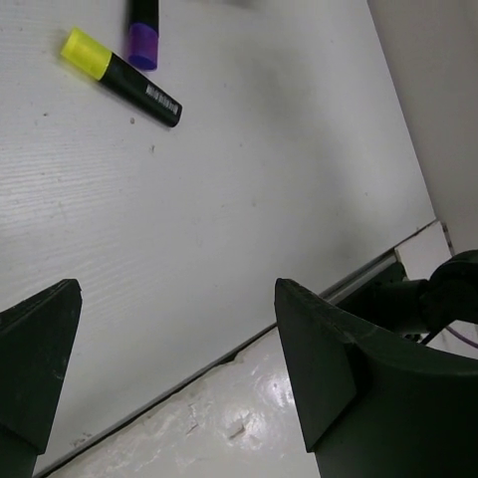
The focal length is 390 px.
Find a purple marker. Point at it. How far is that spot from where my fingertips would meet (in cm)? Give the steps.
Where the fingertips would meet: pixel (174, 287), depth ~ 14.9 cm
Purple marker: pixel (143, 42), depth ~ 31.6 cm
Forward = object depth - fingertip depth = 31.6 - 14.9 = 16.7 cm
Right of the fingertips ~ -3.2 cm
Down from the fingertips ~ -18.1 cm
Total distance = sqrt(forward**2 + right**2 + down**2) = sqrt(16.7**2 + (-3.2)**2 + (-18.1)**2) = 24.8 cm
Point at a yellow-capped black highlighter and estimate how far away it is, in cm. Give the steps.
Pixel: (84, 52)
Edges: (66, 40), (179, 118)
Apparent size = sqrt((179 - 66)**2 + (118 - 40)**2) = 137 px
Physical size ~ 10.3 cm
Depth = focal length * physical size / apparent size = 390 * 10.3 / 137 = 29.3 cm
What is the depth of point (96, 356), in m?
0.26
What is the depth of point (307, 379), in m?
0.11
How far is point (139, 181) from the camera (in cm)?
30.7
